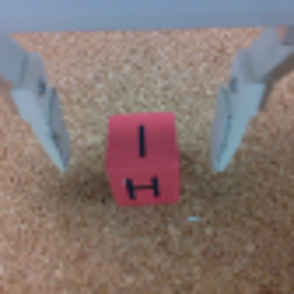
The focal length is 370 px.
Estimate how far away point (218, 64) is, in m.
0.255
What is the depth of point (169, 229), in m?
0.188
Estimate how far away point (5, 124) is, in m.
0.233
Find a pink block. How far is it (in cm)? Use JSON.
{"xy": [141, 159], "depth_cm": 17.1}
